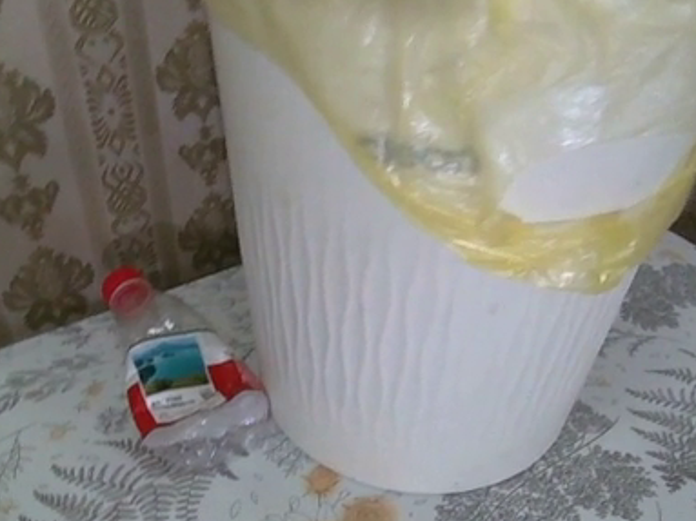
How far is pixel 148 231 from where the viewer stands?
1.855 feet

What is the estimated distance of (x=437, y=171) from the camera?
266 mm

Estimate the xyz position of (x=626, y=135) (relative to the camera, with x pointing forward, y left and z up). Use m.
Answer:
(0.242, -0.094, 0.042)

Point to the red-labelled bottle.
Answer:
(182, 389)

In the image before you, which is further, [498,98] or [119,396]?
[119,396]

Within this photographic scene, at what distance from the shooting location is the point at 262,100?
304 millimetres

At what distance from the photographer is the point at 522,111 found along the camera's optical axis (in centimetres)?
24.1

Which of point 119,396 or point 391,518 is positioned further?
point 119,396

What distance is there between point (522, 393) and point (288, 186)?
0.541 ft

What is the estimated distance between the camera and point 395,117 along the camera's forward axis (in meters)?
0.26

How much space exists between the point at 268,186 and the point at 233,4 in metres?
0.08

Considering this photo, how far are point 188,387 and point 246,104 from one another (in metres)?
0.20

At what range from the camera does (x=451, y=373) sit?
1.140 ft

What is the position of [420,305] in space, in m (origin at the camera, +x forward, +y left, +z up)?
(0.322, -0.033, -0.021)

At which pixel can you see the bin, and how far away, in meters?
(417, 342), 0.337 meters

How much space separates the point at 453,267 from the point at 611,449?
0.760 feet

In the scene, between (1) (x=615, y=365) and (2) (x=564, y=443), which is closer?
(2) (x=564, y=443)

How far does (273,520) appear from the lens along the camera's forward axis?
400 millimetres

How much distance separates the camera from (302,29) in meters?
0.26
